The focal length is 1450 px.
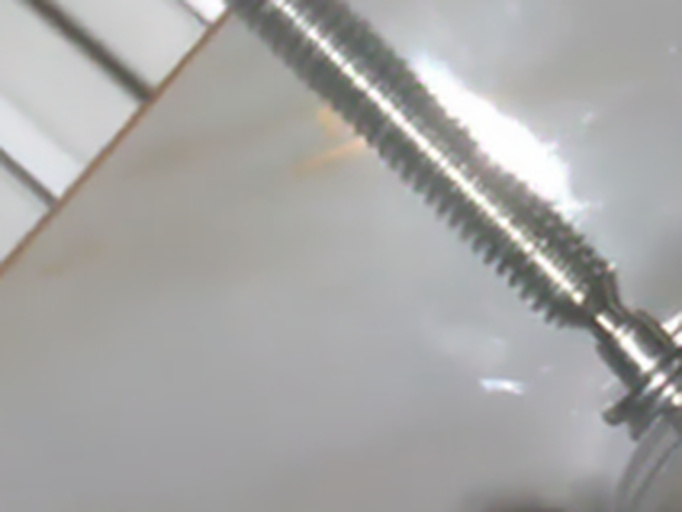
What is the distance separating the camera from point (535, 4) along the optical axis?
27.2cm

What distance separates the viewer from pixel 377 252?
27.8 centimetres

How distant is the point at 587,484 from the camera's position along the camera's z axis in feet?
0.890

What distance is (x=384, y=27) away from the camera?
10.92 inches

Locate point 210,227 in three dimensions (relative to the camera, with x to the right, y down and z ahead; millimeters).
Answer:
(-24, -6, 284)

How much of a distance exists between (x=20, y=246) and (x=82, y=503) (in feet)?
0.164

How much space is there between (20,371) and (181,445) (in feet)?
0.110

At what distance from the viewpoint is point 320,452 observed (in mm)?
280

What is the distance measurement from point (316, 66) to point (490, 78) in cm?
3.4

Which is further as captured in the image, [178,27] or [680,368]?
[178,27]

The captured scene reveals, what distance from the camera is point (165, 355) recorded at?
0.936 ft

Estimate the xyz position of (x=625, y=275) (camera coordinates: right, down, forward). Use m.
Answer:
(0.053, 0.004, 0.270)

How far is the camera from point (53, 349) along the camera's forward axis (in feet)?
0.948

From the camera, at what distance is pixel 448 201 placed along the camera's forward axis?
259 millimetres

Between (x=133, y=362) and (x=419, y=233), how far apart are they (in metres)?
0.059

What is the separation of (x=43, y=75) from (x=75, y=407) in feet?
0.209

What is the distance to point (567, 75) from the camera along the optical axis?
0.271 metres

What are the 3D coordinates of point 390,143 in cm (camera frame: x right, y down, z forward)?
(0.9, -2.0, 26.1)

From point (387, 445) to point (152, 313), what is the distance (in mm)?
51
